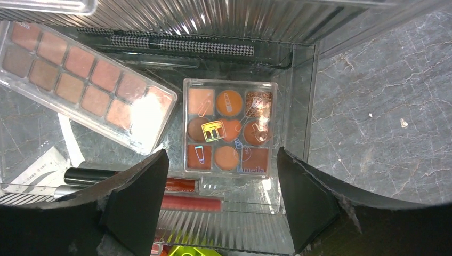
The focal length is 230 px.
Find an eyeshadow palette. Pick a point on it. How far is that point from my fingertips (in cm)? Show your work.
Where the fingertips would meet: at (222, 154), depth ≈ 15.0 cm
Eyeshadow palette: at (54, 70), depth ≈ 16.7 cm
Ahead = object depth − fingertip depth = 16.7 − 15.0 = 1.7 cm
Right of the fingertips ≈ -12.3 cm
Down from the fingertips ≈ -5.9 cm
Total distance = √(ahead² + right² + down²) = √(1.7² + (-12.3)² + (-5.9)²) = 13.7 cm
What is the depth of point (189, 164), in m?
0.175
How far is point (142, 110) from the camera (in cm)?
16.9
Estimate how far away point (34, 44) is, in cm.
16.4
